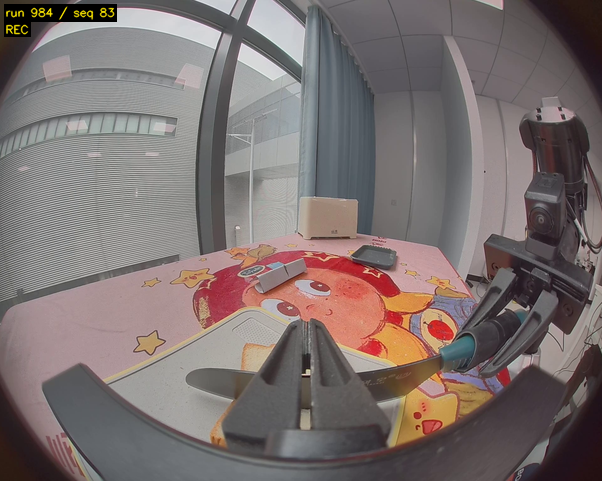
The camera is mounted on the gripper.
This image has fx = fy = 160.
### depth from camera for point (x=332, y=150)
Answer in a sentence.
It's 101.8 centimetres away.

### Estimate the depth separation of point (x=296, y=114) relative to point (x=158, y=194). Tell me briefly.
Close to 52.8 centimetres.

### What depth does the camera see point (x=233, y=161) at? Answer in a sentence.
It's 81.7 centimetres away.

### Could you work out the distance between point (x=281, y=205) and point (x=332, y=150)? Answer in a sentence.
I get 52.9 centimetres.

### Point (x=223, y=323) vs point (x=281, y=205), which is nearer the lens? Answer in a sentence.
Point (x=223, y=323) is nearer the lens.

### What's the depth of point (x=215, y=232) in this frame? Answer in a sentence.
It's roughly 67.7 centimetres from the lens.

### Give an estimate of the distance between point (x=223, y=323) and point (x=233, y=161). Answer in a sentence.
It comes to 88.6 centimetres.

